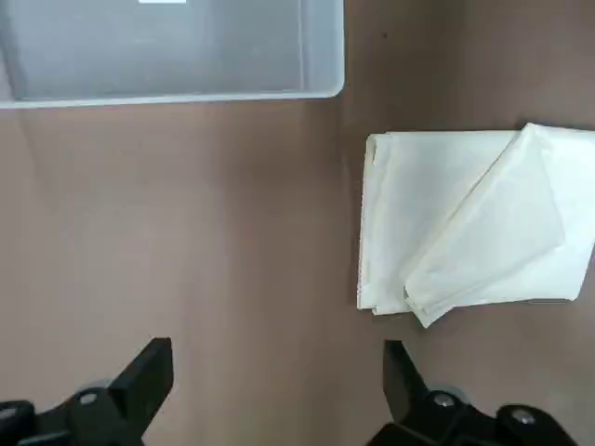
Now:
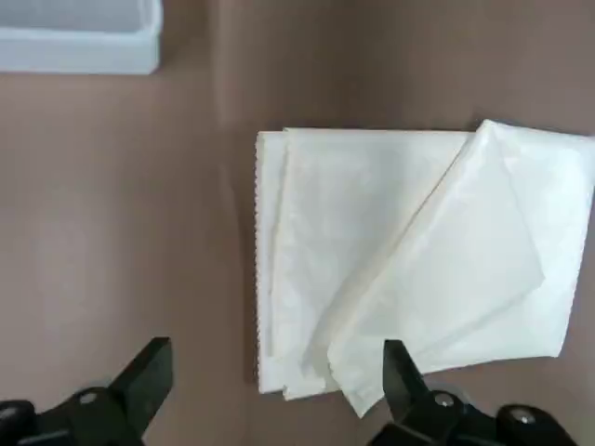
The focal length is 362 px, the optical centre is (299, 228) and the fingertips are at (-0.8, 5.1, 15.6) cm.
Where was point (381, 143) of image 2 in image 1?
[451, 140]
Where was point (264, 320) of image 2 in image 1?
[364, 260]
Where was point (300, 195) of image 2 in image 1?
[395, 178]
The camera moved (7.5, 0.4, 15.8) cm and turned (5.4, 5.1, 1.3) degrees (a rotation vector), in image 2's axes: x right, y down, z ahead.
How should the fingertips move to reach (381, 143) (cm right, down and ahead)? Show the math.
Same point in image 1: (451, 140)
Lens distortion: small
With the camera's turn undone = (451, 140) rotated by (-5.4, -5.1, -1.3) degrees = (410, 175)
Shift in y = 175 - 143 = 32 px
Pixels from centre = 175 - 228 = -53 px
Depth = (focal length · move down - pixels from centre · move ahead) / shift = (362 · 0.4 - (-53) · 15.8) / 32 = (144.8 - (-837.4)) / 32 = 982.2 / 32 = 30.7 cm
Right of the camera = (x - centre x) · depth / focal length = (381 - 299) · 30.7 / 362 = 7.0 cm
Down from the camera = (y - centre y) · depth / focal length = (143 - 228) · 30.7 / 362 = -7.2 cm
From the fingertips = (right, down, depth) - fingertips = (7.0, -7.2, 30.7) - (-0.8, 5.1, 15.6) = (7.8, -12.3, 15.1) cm
Is that point where the fingertips would close? no
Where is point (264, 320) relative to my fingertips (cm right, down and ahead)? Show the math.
Same point in image 1: (364, 260)
Lens distortion: small
With the camera's turn undone = (364, 260) rotated by (-5.4, -5.1, -1.3) degrees = (333, 293)
Shift in x = 333 - 264 = 69 px
Pixels from centre = 333 - 299 = 34 px
Depth = (focal length · move right - pixels from centre · move ahead) / shift = (362 · 7.5 - 34 · 15.8) / 69 = (2715 - 537.2) / 69 = 2177.8 / 69 = 31.6 cm
Right of the camera = (x - centre x) · depth / focal length = (264 - 299) · 31.6 / 362 = -3.1 cm
Down from the camera = (y - centre y) · depth / focal length = (320 - 228) · 31.6 / 362 = 8.0 cm
From the fingertips = (right, down, depth) - fingertips = (-3.1, 8.0, 31.6) - (-0.8, 5.1, 15.6) = (-2.3, 2.9, 16.0) cm
Is that point where the fingertips would close? no
